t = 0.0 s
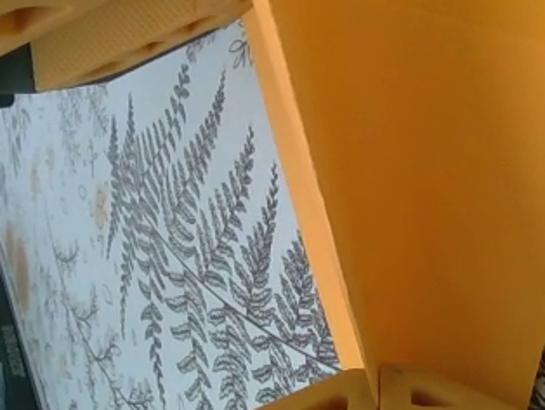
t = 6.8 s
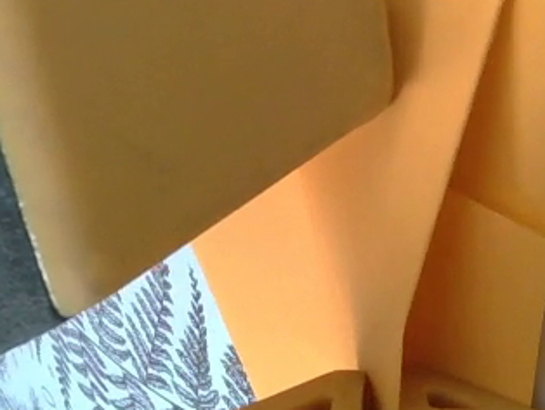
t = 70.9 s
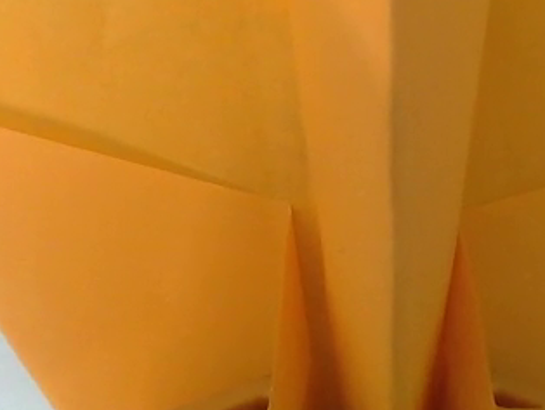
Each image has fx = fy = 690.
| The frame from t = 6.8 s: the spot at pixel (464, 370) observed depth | 84 millimeters |
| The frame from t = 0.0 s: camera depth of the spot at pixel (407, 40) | 81 millimeters |
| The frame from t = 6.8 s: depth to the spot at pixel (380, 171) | 83 millimeters |
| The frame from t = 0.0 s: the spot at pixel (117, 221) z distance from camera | 233 millimeters |
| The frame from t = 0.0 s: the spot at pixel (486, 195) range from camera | 79 millimeters |
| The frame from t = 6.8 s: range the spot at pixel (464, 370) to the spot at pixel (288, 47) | 47 millimeters |
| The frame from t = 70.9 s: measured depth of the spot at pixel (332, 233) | 83 millimeters |
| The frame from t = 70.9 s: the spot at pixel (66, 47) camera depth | 94 millimeters |
